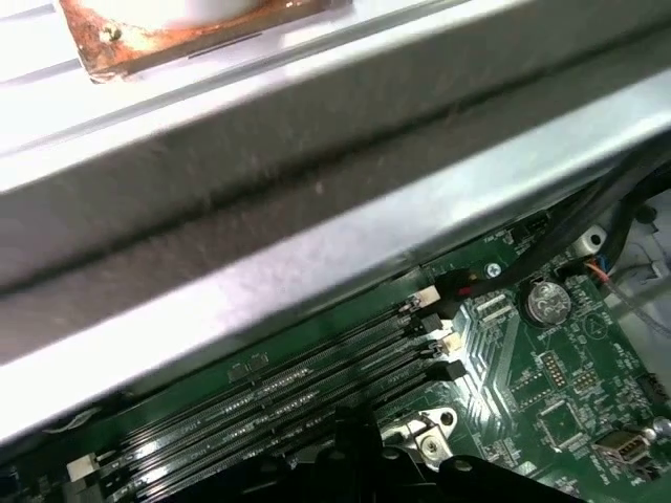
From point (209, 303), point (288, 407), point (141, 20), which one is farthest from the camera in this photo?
point (141, 20)

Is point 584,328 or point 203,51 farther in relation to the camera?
point 203,51

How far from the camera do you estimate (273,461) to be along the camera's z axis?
0.095 m

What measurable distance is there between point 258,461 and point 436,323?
0.096 meters

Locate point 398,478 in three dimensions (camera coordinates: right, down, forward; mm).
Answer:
(15, 53, 98)

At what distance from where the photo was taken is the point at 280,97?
0.037 m

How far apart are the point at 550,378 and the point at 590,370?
2.0 centimetres

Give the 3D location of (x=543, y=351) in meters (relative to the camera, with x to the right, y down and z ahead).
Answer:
(0.095, 0.043, 0.188)

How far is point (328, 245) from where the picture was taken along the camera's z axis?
1.41 inches

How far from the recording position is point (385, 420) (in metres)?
0.173

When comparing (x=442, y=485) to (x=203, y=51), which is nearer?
(x=442, y=485)

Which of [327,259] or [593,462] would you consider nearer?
[327,259]

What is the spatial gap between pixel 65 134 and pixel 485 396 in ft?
0.803

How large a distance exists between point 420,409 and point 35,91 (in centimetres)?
25.3

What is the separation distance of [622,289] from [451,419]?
0.122 m

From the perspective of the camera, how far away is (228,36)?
0.233 metres

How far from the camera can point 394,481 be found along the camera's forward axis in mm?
97

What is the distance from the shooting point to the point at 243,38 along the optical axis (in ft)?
0.775

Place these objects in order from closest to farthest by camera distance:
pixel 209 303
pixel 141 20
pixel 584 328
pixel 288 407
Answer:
pixel 209 303 → pixel 288 407 → pixel 584 328 → pixel 141 20

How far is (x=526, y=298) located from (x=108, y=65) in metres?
0.241

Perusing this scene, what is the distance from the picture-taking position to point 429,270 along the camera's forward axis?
191mm

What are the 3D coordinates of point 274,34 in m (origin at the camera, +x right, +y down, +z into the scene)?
(-0.036, -0.130, 0.240)

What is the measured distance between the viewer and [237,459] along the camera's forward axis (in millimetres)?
165
